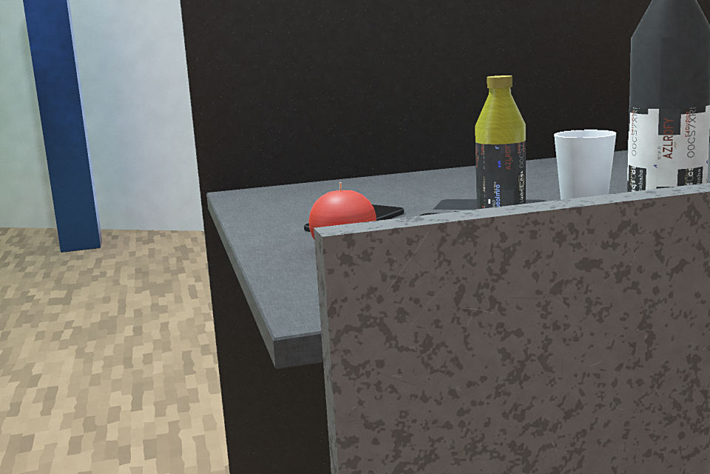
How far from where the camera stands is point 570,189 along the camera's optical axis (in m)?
1.033

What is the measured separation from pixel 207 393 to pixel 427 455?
2004 mm

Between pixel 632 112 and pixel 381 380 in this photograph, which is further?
pixel 632 112

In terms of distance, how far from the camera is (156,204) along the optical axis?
4.434 m

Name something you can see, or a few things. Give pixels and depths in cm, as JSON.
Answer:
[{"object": "cup", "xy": [584, 162], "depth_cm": 101.2}]

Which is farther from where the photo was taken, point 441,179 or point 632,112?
point 441,179

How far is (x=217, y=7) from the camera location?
4.464 feet

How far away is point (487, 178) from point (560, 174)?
0.113 m

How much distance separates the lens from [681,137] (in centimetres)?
90.1

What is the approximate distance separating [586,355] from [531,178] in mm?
970

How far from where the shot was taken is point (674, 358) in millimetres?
452

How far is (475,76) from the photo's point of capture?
150.2cm

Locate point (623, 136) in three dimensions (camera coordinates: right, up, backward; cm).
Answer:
(53.4, 19.9, -160.7)

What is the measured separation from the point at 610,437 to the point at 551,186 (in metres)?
0.890

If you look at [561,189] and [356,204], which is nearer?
[356,204]

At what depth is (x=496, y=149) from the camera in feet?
3.215

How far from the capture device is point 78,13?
4.285 m

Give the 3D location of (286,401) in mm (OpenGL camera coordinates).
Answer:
(-131, -314, -1551)
